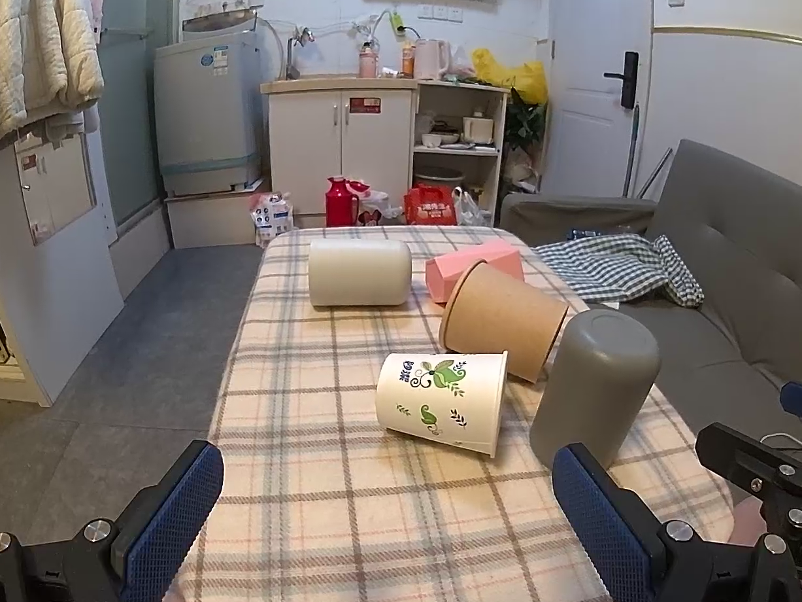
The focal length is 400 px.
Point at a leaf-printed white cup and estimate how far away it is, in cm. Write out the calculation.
Position in the image: (446, 398)
Edge pixels: (433, 441), (445, 353)
Size in pixels = √((445 - 433)² + (441 - 353)²) = 89 px
True size ≈ 5.7 cm
Distance = focal length · true size / size in pixels = 400 · 5.7 / 89 = 25.6 cm
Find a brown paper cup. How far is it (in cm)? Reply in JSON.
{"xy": [493, 312], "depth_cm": 30.6}
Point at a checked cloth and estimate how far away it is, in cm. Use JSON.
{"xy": [359, 557], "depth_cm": 20.3}
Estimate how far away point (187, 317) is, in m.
1.357
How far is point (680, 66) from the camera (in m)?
0.881
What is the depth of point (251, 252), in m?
1.855
